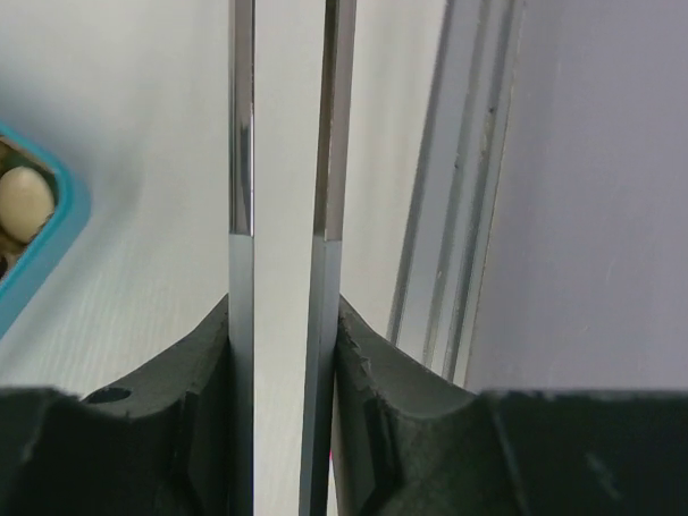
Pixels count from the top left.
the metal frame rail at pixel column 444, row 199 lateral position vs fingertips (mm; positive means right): 115
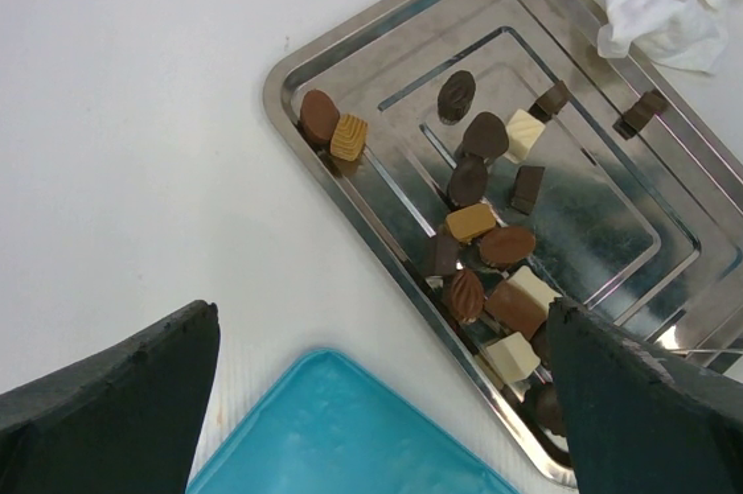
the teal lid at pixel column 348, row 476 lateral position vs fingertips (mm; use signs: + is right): -22
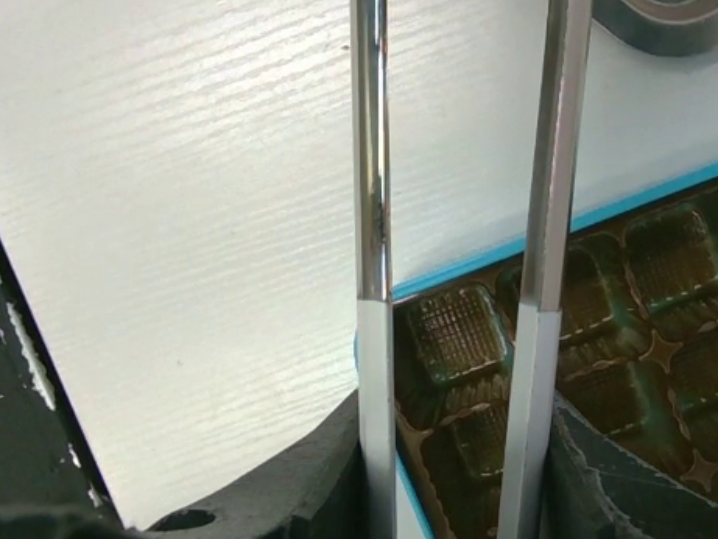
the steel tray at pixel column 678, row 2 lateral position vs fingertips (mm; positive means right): 80
